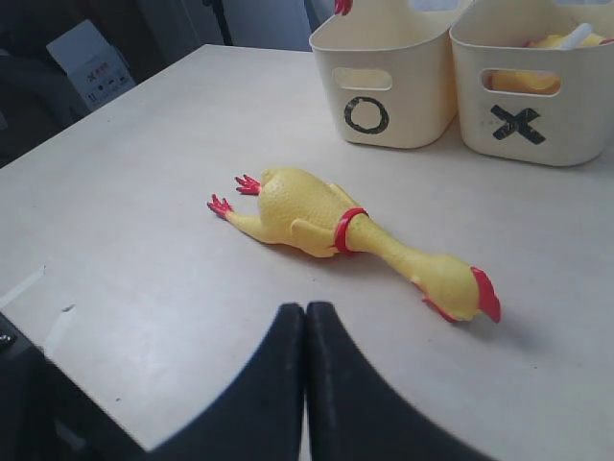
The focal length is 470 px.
Distance of point x=425, y=170 from the lens, in meters?

That's 0.578 m.

dist point x=198, y=439 to point x=425, y=170, in meters?

About 0.545 m, straight-line.

distance from point x=443, y=125 to point x=404, y=241, in meters?

Just about 0.197 m.

I want to know how far point x=337, y=181 is from the camera. Use meters.

Around 0.607 m.

By what amount is point x=55, y=209 deeper than point x=443, y=125, in meters?

By about 0.116 m.

